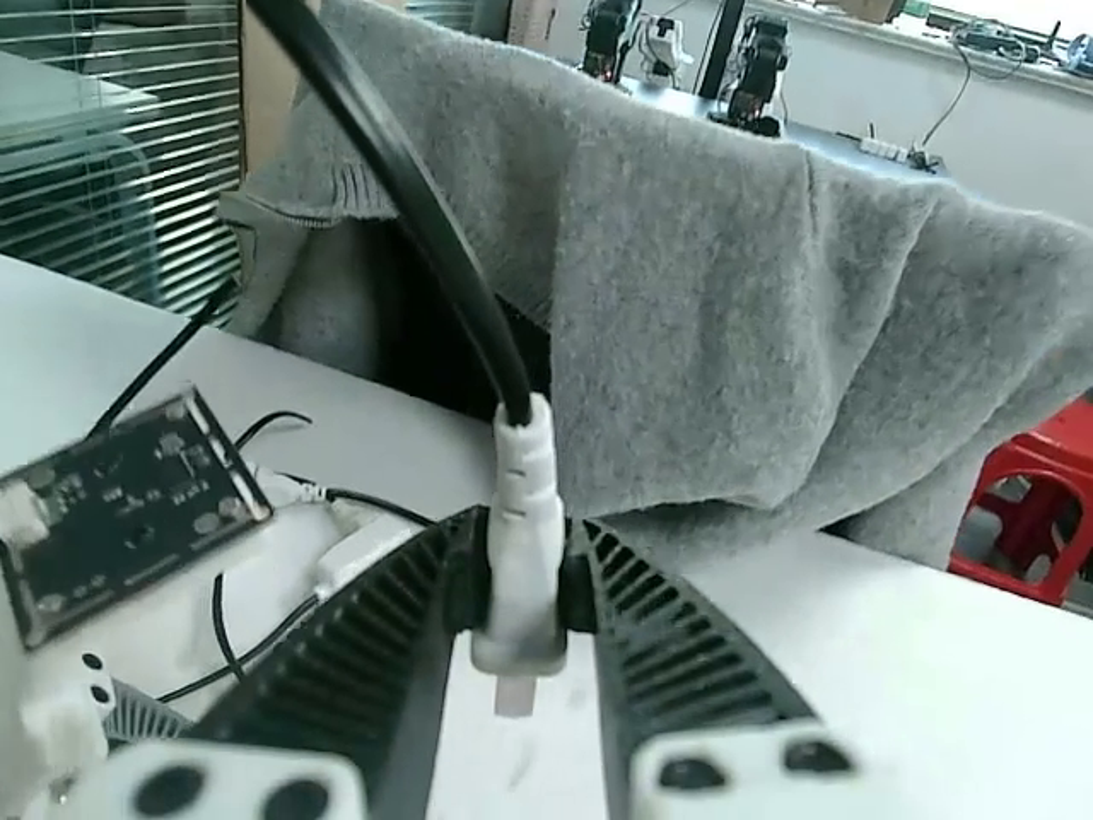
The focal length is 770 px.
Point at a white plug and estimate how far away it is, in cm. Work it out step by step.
Location: (518, 648)
Edge pixels: (487, 555), (562, 555)
Size in pixels = 562 - 487 = 75 px
True size ≈ 1.2 cm
Distance = focal length * true size / size in pixels = 770 * 1.2 / 75 = 12.3 cm
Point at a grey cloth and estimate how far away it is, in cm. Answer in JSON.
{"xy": [798, 340], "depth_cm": 36.4}
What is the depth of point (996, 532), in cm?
150.3
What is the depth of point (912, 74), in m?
2.324
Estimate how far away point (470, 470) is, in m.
0.486
